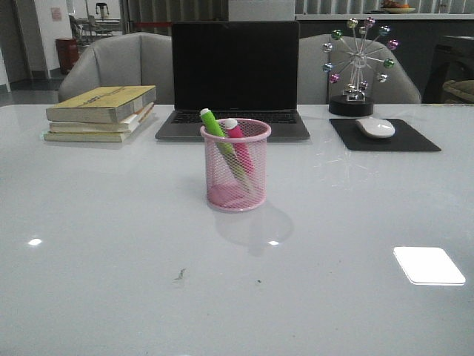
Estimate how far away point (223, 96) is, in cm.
89.0
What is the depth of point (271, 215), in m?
0.461
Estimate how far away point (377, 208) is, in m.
0.476
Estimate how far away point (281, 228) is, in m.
0.433
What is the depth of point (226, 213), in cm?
46.0
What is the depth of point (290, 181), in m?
0.553
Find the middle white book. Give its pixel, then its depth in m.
(127, 124), 0.714 m
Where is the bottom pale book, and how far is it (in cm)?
(118, 137), 70.6 cm
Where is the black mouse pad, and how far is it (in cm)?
(356, 137), 72.2 cm
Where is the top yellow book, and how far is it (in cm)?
(104, 106), 70.3 cm
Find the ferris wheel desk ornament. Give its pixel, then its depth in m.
(358, 54), 0.855 m
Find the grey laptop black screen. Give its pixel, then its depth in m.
(241, 69), 0.872 m
